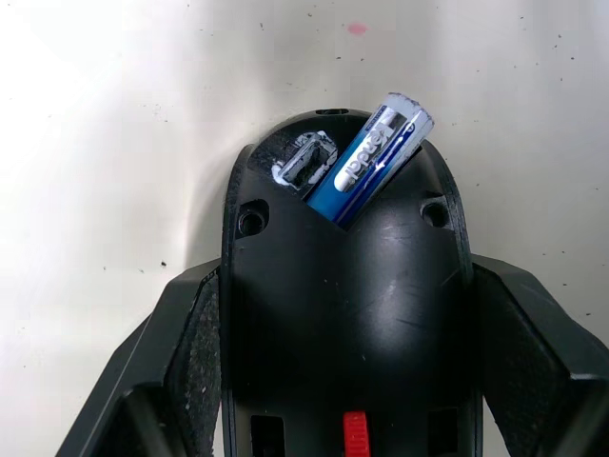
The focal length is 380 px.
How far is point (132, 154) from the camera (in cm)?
11.5
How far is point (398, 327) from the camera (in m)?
0.078
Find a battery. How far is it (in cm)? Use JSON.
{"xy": [390, 138], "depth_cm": 9.0}
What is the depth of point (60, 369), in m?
0.100
